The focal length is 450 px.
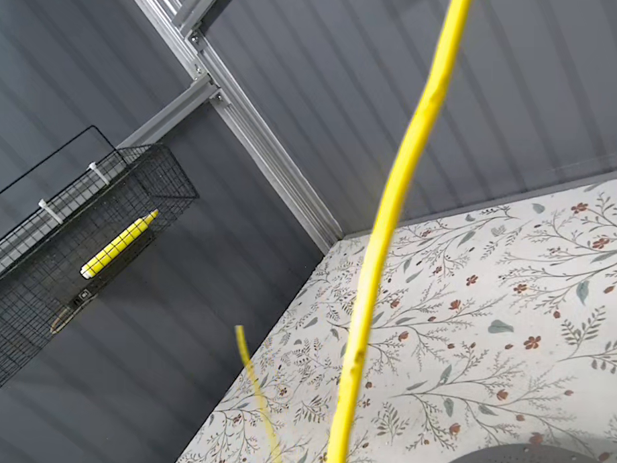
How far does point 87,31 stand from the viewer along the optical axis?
784mm

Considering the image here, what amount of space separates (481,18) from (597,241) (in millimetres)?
280

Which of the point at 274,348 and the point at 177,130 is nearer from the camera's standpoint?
the point at 274,348

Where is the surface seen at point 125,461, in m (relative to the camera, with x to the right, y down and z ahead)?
(-0.289, 0.346, 0.702)

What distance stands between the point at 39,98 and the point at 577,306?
766 mm

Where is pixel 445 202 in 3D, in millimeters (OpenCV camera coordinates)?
(236, -42, 767)

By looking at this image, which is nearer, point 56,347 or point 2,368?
point 2,368

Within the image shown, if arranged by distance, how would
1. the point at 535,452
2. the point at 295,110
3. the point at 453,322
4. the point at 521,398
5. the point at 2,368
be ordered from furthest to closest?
the point at 295,110
the point at 2,368
the point at 453,322
the point at 521,398
the point at 535,452

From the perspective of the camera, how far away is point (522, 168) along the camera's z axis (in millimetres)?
640

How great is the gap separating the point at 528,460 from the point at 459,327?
243 millimetres

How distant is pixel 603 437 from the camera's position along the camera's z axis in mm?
307

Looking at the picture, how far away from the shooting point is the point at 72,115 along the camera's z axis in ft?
2.454

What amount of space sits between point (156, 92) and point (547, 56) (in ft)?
2.021

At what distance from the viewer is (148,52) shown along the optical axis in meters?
0.835

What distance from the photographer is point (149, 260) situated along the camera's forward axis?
2.550 feet

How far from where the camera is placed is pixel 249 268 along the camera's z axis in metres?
0.882

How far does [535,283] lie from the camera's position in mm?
473

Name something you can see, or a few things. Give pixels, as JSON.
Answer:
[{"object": "cable", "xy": [387, 211]}]
